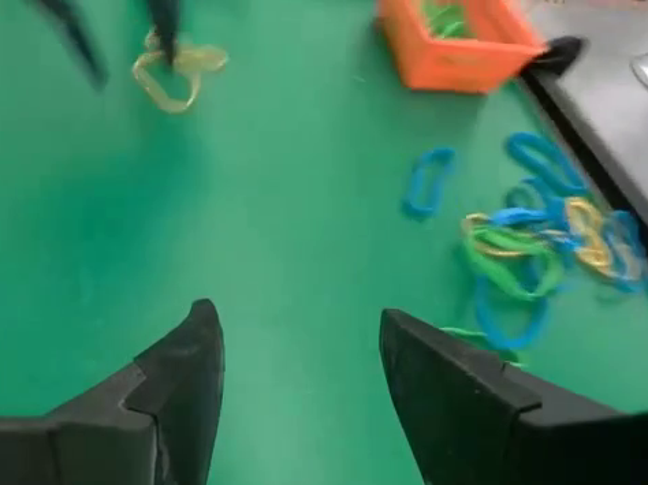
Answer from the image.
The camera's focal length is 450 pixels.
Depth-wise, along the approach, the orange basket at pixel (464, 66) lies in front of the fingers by 12.7 in.
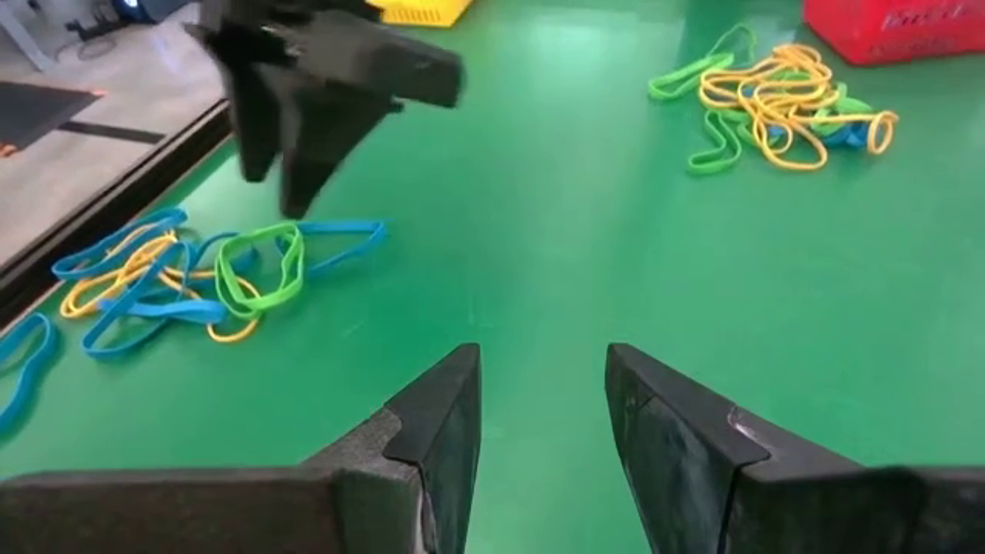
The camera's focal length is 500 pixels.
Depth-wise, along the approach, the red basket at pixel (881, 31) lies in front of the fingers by 12.3 in.
